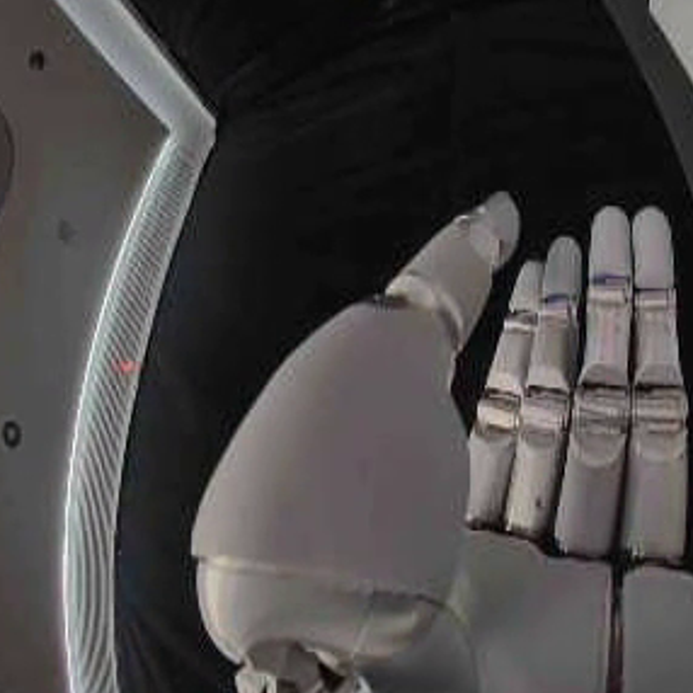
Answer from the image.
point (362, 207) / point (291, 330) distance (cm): 36
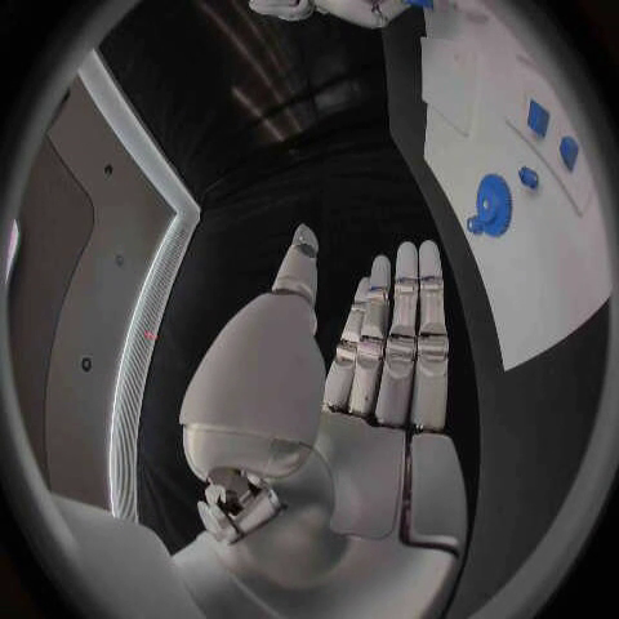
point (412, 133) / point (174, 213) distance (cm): 222
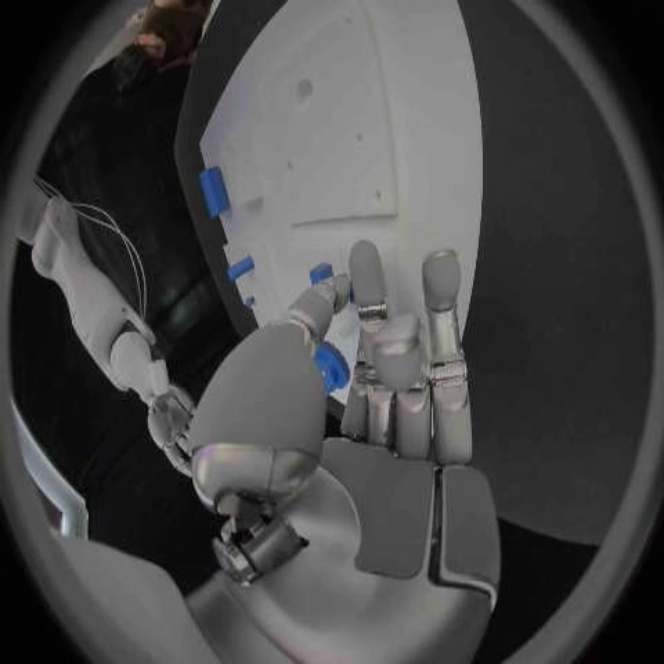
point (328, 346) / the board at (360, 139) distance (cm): 16
